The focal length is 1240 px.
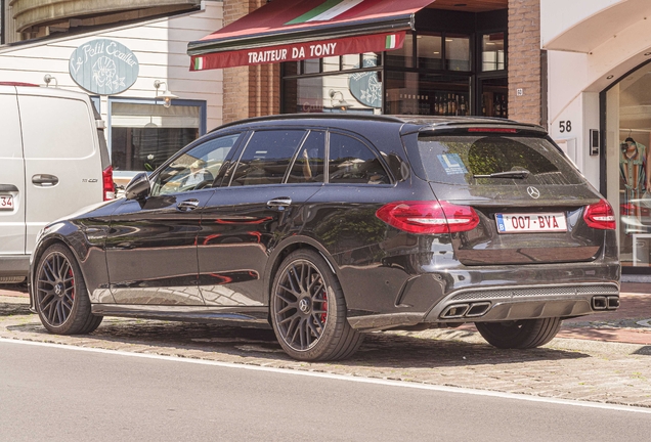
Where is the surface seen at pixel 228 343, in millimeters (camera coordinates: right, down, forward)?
(-763, 964, 9781)

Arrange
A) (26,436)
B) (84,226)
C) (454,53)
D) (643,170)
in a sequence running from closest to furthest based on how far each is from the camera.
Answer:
(26,436)
(84,226)
(643,170)
(454,53)

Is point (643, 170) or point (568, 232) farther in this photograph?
point (643, 170)

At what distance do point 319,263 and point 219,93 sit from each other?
1431cm

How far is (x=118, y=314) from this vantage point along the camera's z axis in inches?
385

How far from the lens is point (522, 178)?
8.22 m

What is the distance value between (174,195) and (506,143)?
2.59 meters

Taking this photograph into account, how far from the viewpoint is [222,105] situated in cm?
2219

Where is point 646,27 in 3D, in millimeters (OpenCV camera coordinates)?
(3865, -2337, 14945)

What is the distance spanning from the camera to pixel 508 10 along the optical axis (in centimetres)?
1886

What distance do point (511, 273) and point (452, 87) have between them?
12704 mm

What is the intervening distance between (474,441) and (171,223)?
160 inches

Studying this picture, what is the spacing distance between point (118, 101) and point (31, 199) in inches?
398

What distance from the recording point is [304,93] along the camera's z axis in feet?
69.5

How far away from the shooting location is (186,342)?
32.3 ft

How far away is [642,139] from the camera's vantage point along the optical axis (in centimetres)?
1630

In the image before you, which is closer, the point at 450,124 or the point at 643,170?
the point at 450,124

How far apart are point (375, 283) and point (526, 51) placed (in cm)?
972

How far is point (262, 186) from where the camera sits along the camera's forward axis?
8.81m

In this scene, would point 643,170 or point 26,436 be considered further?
point 643,170

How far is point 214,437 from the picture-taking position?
232 inches

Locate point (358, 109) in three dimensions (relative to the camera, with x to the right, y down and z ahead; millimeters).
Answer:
(533, -1779, 19875)

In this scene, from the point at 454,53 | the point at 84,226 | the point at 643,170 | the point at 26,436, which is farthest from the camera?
the point at 454,53
